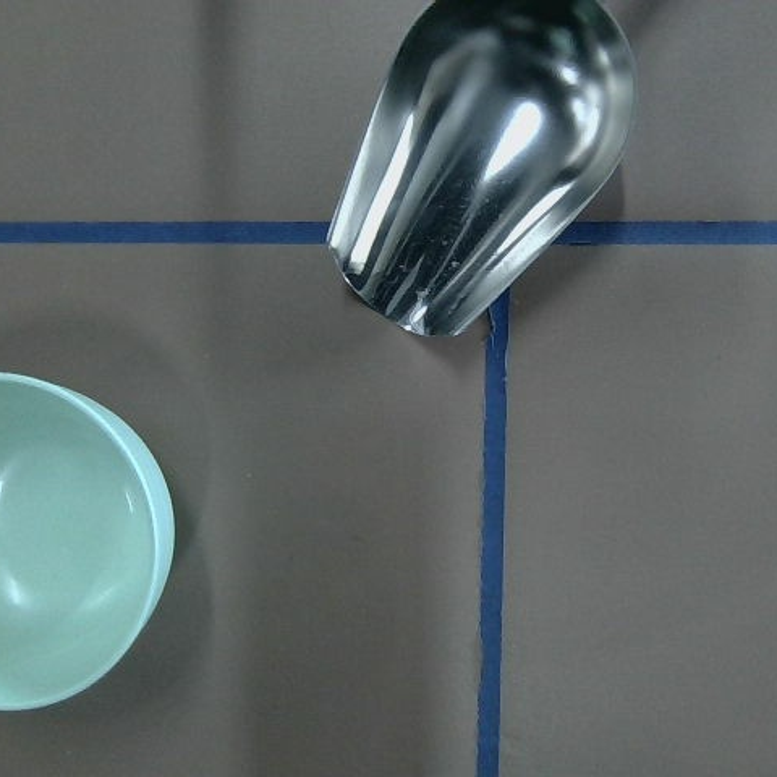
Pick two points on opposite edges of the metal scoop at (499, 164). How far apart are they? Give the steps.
Physical size: about 9.4 cm
Endpoints: (373, 114), (589, 201)
Apparent size = sqrt((589 - 373)^2 + (201 - 114)^2) = 233 px
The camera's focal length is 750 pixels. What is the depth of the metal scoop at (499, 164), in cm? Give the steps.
Distance = focal length * physical size / apparent size = 750 * 9.4 / 233 = 30.3 cm
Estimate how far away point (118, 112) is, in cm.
34.7
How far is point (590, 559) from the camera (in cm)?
33.2
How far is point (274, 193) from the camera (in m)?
0.341
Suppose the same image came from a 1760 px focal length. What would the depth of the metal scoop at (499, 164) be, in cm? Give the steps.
Distance = focal length * physical size / apparent size = 1760 * 9.4 / 233 = 71.0 cm
